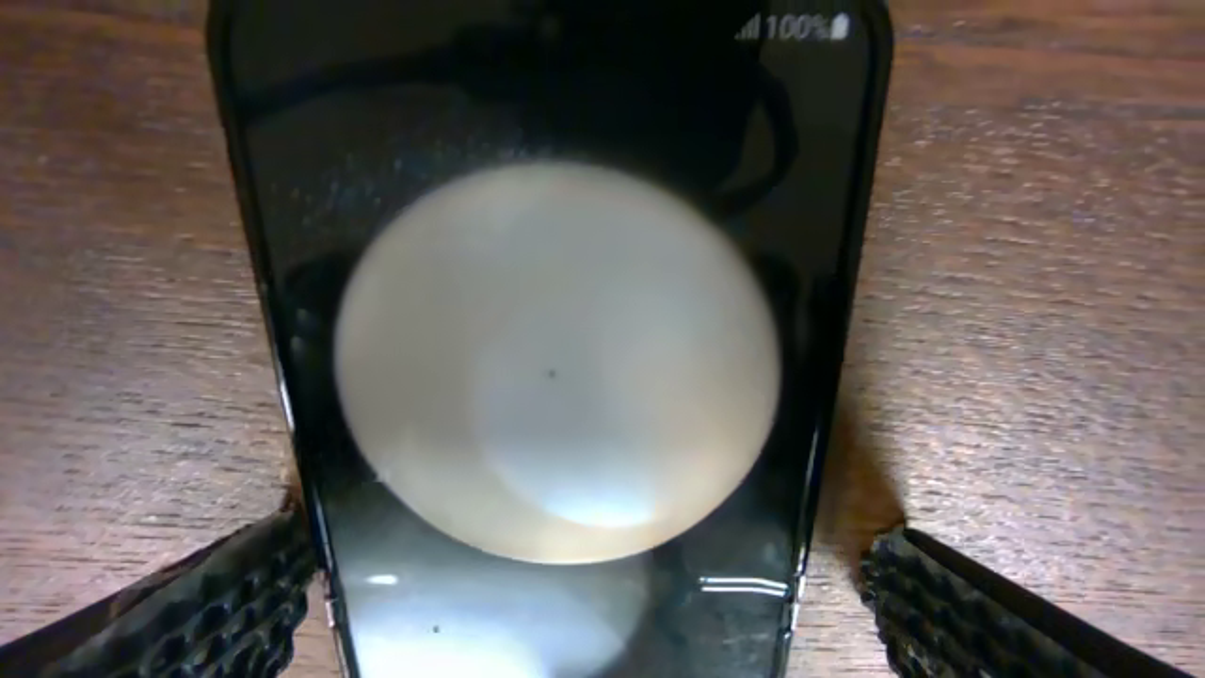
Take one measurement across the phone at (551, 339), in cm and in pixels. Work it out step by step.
Actual span ~ 7.5 cm
Endpoints: (272, 339), (844, 339)
Apparent span = 844 - 272 = 572 px
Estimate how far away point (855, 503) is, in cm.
9.4
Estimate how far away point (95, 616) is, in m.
0.062
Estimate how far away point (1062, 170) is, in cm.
7.5
